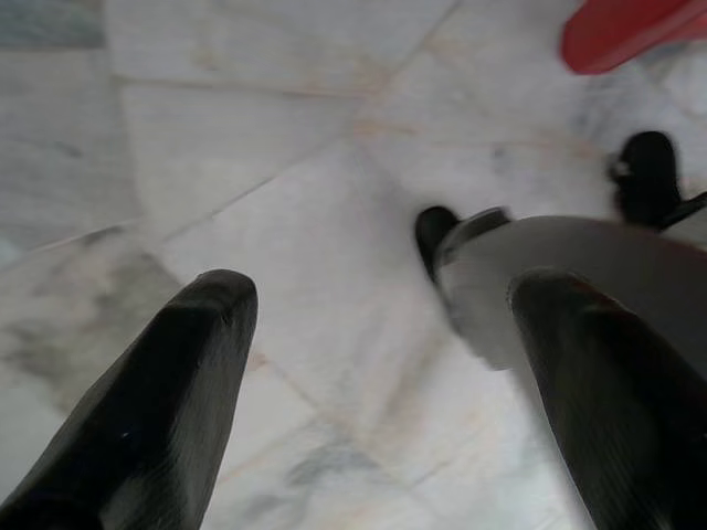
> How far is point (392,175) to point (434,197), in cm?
Roughly 6.4 cm.
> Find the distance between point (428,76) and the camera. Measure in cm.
It's roughly 57.9 cm from the lens.
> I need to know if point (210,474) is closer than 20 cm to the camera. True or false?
True
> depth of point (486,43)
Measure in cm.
Looks like 56.9 cm.
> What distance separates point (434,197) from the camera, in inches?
About 23.7 in from the camera.
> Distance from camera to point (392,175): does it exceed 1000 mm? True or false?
False
